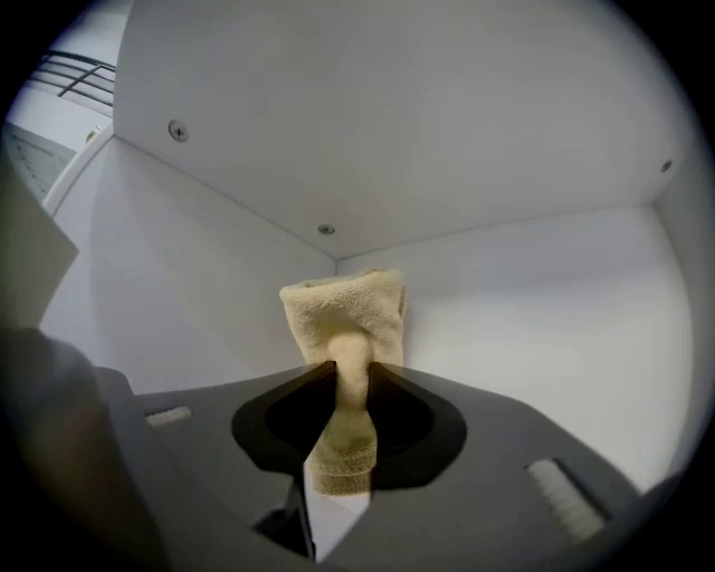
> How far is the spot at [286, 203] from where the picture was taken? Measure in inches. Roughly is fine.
~4 in.
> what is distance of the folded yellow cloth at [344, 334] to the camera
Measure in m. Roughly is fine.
~0.10 m.
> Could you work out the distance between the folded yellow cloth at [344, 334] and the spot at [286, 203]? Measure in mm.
~101 mm.
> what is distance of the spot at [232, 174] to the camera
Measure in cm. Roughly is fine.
~8 cm.
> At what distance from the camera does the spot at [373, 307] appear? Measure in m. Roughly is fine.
~0.10 m.
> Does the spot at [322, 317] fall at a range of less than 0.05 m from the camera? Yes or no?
No.
